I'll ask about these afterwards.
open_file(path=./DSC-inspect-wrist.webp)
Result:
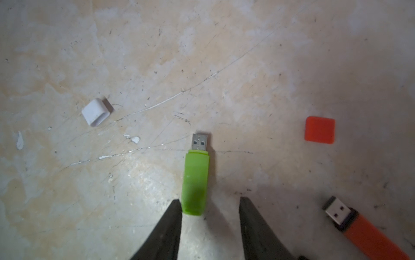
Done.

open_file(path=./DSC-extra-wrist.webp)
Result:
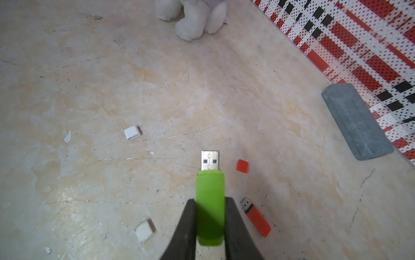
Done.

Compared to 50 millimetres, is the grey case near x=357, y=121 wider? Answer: Yes
